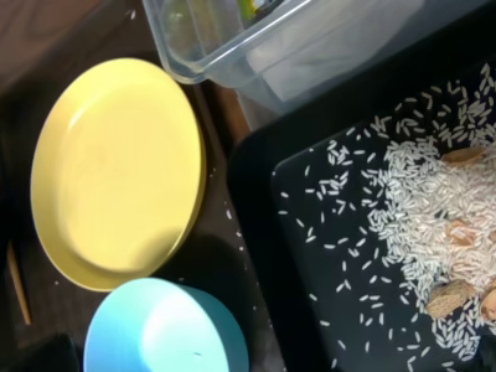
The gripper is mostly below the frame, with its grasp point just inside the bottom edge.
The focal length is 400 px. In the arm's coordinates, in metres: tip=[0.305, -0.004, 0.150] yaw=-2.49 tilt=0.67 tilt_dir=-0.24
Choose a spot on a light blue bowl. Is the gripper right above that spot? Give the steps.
Light blue bowl: at (166, 351)
Spot straight below the gripper: (389, 301)
Error right in the image ≈ -0.160 m
Error up in the image ≈ -0.047 m
Image right, in the arm's axes = (cos(yaw), sin(yaw)) = (cos(-2.49), sin(-2.49)) = (-0.795, -0.606)
Image up, in the arm's axes = (-sin(yaw), cos(yaw)) = (0.606, -0.795)
Move = error right · image right + error up · image up = -0.160 · (-0.795, -0.606) + (-0.047) · (0.606, -0.795) = (0.099, 0.134) m
Goal = tip + move = (0.305, -0.004) + (0.099, 0.134) = (0.404, 0.130) m
Distance to move = √(0.099² + 0.134²) = 0.167 m
Lined up (within 0.02 m)? 0.167 ≥ 0.02, so no
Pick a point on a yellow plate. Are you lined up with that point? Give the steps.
Yellow plate: at (119, 168)
Spot straight below the gripper: (389, 301)
Error right in the image ≈ -0.214 m
Error up in the image ≈ 0.095 m
Image right, in the arm's axes = (cos(yaw), sin(yaw)) = (cos(-2.49), sin(-2.49)) = (-0.795, -0.606)
Image up, in the arm's axes = (-sin(yaw), cos(yaw)) = (0.606, -0.795)
Move = error right · image right + error up · image up = -0.214 · (-0.795, -0.606) + 0.095 · (0.606, -0.795) = (0.228, 0.054) m
Goal = tip + move = (0.305, -0.004) + (0.228, 0.054) = (0.533, 0.050) m
Distance to move = √(0.228² + 0.054²) = 0.234 m
Lined up (within 0.02 m)? 0.234 ≥ 0.02, so no
